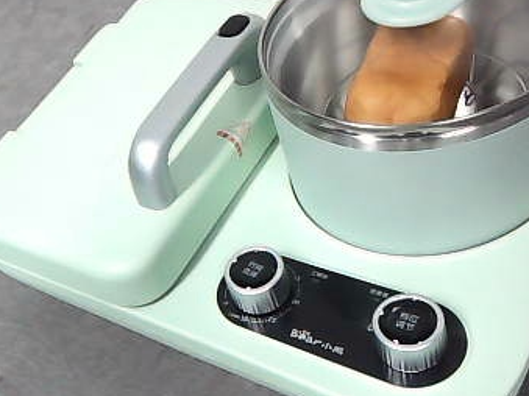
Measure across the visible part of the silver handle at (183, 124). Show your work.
Real span: about 13.4 cm
Endpoints: (136, 194), (257, 18)
Apparent span = sqrt((257 - 136)^2 + (194 - 18)^2) = 214 px
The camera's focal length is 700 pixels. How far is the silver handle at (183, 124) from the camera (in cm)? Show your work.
Depth = focal length * real span / apparent span = 700 * 13.4 / 214 = 43.8 cm
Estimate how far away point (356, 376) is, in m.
0.349
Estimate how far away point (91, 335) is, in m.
0.488
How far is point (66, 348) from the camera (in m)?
0.488
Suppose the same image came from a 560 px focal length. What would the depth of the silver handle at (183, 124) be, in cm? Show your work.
Depth = focal length * real span / apparent span = 560 * 13.4 / 214 = 35.1 cm
